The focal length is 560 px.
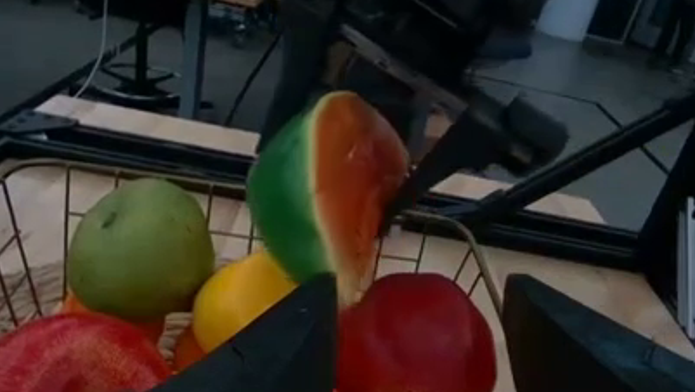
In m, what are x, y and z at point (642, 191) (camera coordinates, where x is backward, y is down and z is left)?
(-3.190, -0.026, -1.728)

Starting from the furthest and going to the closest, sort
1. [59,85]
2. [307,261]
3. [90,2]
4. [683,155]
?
1. [59,85]
2. [90,2]
3. [683,155]
4. [307,261]

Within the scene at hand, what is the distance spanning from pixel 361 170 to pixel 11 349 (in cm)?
15.4

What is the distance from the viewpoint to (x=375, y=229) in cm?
26.5

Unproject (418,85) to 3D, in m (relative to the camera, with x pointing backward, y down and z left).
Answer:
(-0.299, -0.059, -0.038)

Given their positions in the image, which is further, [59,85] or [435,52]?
[59,85]

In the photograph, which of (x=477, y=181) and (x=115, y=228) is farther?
(x=477, y=181)

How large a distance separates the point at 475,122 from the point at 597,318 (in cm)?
20.2

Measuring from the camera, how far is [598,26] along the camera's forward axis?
552.8 cm

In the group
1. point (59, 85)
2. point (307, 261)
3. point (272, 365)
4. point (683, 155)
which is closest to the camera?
point (272, 365)

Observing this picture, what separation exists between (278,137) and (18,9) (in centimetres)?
430.4

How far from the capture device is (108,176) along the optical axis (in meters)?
0.608

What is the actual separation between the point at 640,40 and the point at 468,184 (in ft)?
18.541

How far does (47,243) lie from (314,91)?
32.3cm

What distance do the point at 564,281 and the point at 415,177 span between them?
0.388m

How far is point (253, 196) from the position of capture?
0.240 metres

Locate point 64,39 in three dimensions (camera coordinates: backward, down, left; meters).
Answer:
(-3.471, -0.943, 1.697)

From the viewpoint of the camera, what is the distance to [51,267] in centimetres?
46.1

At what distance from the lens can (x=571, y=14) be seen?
18.177 feet

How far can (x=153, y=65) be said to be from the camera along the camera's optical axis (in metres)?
3.054

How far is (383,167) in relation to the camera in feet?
0.922

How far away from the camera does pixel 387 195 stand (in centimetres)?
28.2

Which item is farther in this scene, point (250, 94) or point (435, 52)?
point (250, 94)
